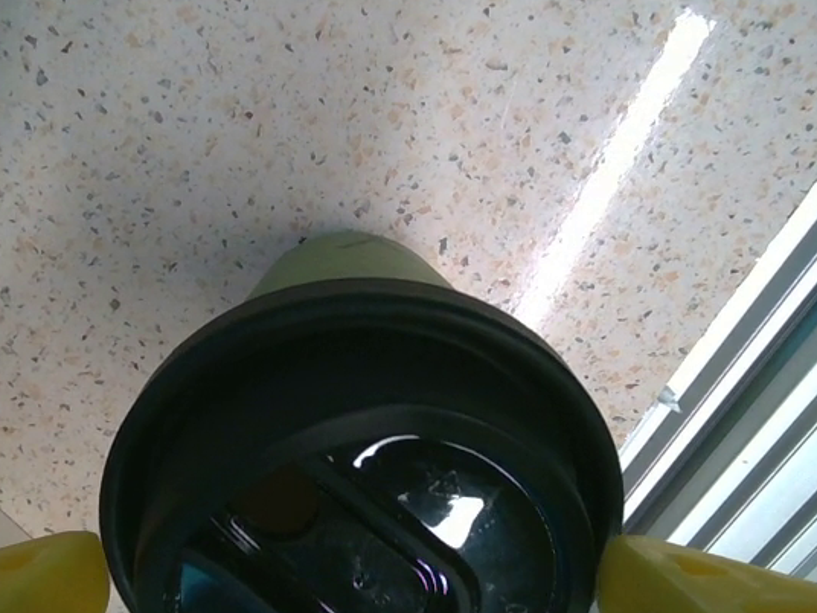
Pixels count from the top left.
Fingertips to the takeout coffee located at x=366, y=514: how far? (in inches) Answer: about 0.5in
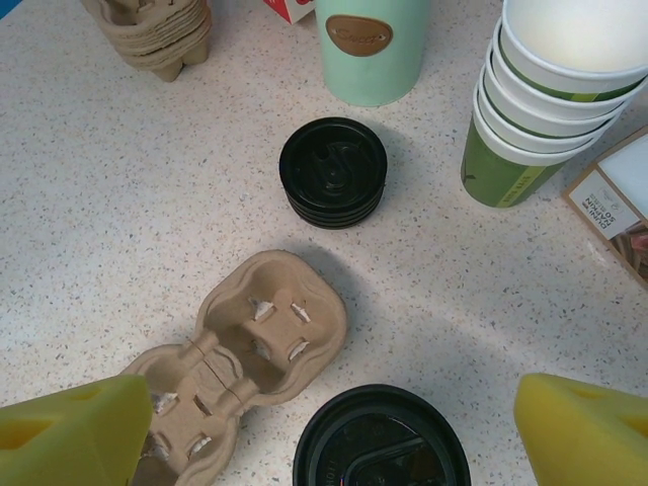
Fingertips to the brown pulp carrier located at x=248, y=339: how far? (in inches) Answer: about 10.1in
